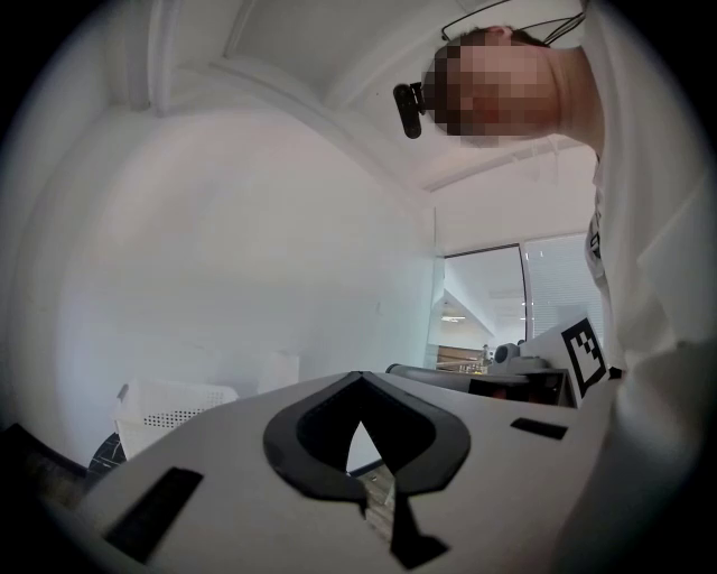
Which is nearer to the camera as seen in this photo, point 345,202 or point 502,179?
point 345,202

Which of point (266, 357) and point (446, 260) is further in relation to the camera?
point (446, 260)

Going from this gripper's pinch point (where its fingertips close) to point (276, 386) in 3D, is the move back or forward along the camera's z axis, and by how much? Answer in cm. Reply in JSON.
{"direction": "forward", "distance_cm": 41.4}

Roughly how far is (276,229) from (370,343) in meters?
0.931

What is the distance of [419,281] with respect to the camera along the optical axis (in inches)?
63.88

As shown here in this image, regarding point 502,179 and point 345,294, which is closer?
point 345,294

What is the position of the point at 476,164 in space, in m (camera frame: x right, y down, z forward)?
(1.499, -1.567, 1.608)

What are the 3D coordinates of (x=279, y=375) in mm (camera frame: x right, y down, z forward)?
(-289, 321, 543)

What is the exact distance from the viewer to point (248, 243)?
0.717 meters

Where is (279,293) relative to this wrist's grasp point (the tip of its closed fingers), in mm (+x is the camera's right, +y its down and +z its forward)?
(-405, -23, 691)

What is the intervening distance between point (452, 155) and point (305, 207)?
2.036 metres

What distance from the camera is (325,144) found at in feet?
3.480

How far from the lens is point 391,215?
1.461 meters

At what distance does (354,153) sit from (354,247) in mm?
1017

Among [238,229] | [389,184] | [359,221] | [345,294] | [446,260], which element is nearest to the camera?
[238,229]

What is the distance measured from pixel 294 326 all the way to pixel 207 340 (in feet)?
1.349

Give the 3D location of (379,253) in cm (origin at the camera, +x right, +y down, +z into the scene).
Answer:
(15.9, -25.9, 129.2)

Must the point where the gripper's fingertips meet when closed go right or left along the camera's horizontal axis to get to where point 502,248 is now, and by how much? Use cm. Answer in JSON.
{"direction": "right", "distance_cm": 151.2}

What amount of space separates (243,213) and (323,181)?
0.578m

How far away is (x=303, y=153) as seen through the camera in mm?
932

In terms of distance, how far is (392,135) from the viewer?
1.625 metres

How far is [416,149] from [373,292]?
77.35 inches

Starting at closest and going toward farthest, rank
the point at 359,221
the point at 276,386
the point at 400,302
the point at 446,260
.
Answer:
the point at 276,386 < the point at 359,221 < the point at 400,302 < the point at 446,260

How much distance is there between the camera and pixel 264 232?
2.535 feet

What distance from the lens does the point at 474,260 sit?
180.2 centimetres

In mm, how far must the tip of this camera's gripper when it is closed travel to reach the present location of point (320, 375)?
928

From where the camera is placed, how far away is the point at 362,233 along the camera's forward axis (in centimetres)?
120.3
